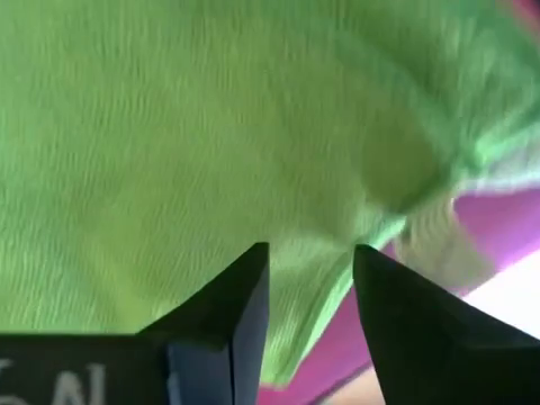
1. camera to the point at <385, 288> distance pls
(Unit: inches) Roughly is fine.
about 3 in
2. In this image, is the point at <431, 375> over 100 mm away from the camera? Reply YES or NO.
NO
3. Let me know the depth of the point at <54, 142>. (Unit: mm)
about 128 mm
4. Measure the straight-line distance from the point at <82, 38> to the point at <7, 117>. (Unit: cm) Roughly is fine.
about 4 cm
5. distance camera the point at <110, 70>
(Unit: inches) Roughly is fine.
about 5 in
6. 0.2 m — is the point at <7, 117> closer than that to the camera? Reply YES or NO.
YES
